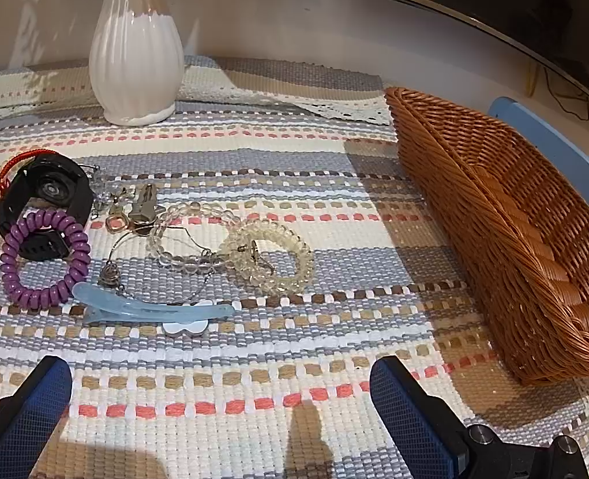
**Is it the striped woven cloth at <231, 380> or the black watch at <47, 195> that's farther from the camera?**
the black watch

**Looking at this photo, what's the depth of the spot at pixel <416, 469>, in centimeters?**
approximately 7.3cm

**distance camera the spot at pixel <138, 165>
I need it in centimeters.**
approximately 26.0cm

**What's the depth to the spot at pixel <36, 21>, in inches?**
approximately 11.6in

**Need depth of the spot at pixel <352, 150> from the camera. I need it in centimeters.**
approximately 33.9cm

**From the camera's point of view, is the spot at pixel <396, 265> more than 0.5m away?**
no

